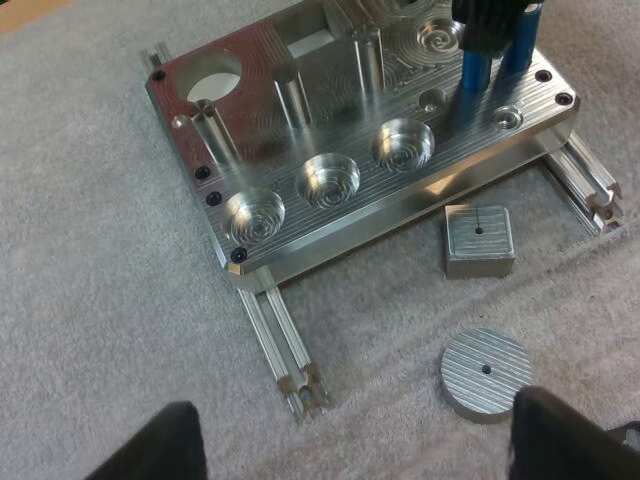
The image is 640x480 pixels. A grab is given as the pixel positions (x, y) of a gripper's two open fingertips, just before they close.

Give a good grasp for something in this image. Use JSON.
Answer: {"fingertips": [[348, 52], [389, 85]]}

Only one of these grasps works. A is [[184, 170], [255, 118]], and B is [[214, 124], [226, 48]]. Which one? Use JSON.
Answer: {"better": "A", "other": "finger_hits_object"}

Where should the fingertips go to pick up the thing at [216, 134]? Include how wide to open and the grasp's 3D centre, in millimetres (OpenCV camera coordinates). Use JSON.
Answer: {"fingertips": [[190, 152], [243, 126]], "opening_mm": 38, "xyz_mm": [-73, -71, 387]}

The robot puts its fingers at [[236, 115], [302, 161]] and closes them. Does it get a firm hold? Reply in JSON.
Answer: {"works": false, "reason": "misses"}

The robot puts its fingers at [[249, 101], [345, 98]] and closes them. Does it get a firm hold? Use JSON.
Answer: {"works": true}

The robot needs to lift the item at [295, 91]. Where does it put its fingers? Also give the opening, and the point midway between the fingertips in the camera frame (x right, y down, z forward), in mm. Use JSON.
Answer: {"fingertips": [[266, 113], [323, 96]], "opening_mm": 38, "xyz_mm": [-24, -93, 391]}

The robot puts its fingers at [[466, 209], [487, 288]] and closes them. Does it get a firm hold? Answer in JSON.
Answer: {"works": false, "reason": "blocked"}

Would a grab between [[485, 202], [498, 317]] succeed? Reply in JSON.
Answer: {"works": false, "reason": "blocked"}

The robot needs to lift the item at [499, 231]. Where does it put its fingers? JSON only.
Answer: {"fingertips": [[431, 257], [521, 237]]}

